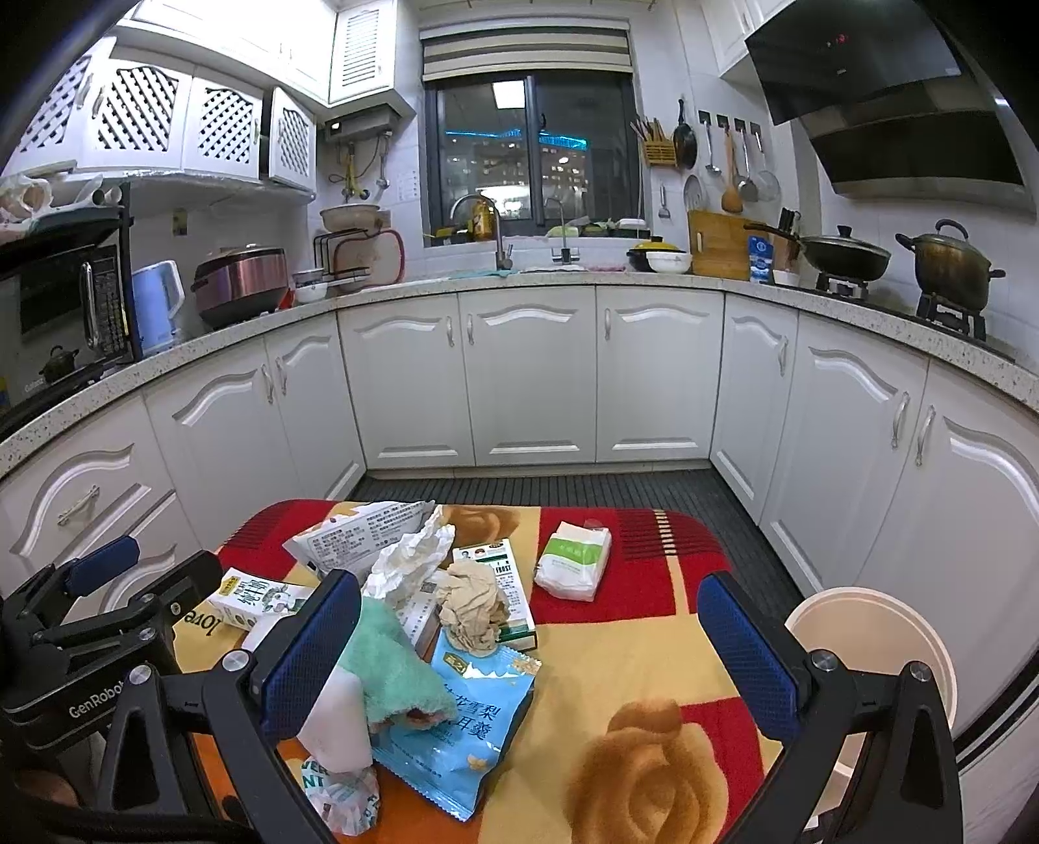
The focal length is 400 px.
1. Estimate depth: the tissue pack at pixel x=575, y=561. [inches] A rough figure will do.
I'd estimate 13 inches.
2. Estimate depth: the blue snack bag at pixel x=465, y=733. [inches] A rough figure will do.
I'd estimate 7 inches.
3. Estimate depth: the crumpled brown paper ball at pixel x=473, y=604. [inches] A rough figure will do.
I'd estimate 10 inches.
